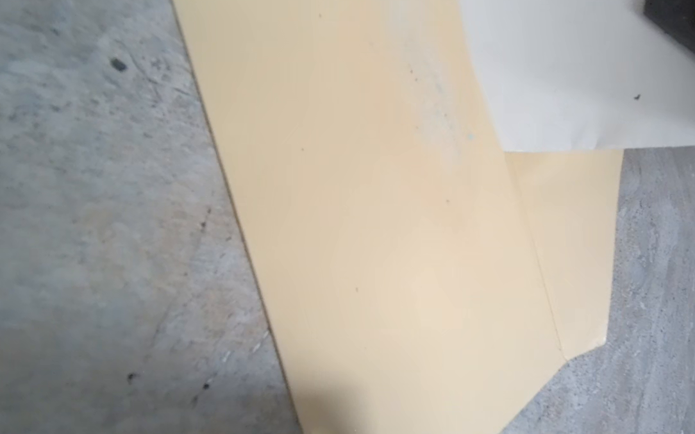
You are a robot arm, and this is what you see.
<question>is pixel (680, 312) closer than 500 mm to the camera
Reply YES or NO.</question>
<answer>YES.</answer>
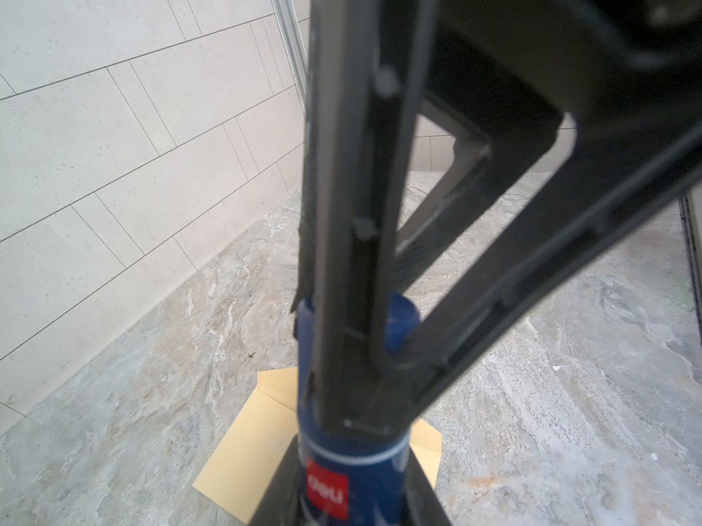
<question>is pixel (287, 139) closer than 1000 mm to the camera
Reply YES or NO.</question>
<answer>YES.</answer>
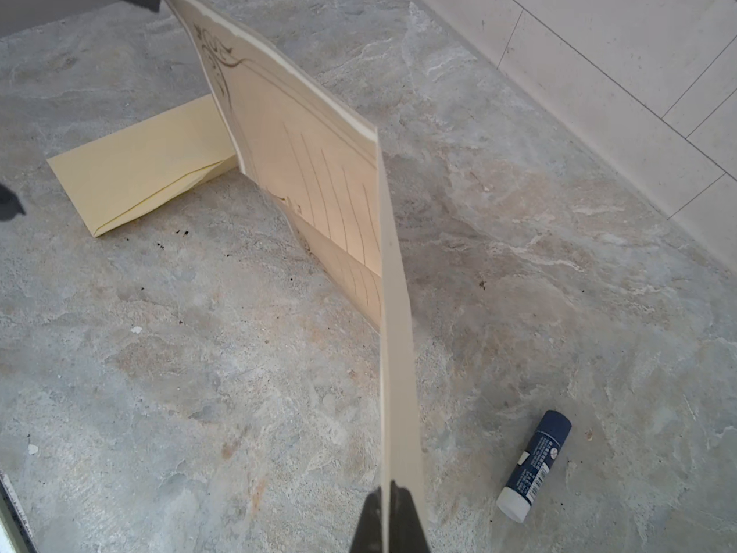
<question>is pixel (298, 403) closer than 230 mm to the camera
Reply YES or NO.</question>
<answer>NO.</answer>
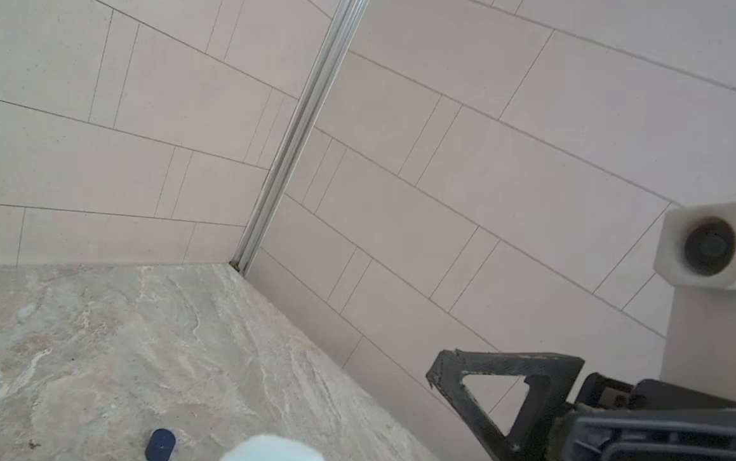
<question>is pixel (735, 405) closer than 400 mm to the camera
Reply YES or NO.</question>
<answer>YES.</answer>
